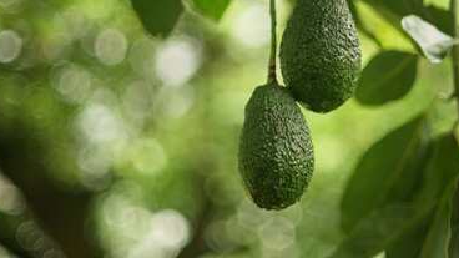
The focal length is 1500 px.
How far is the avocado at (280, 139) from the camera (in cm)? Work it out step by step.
Endpoints: (275, 83), (274, 210)
True span ≈ 9.0 cm
Apparent span = √((275 − 274)² + (210 − 83)²) = 127 px
Depth = focal length × true span / apparent span = 1500 × 9.0 / 127 = 106.3 cm
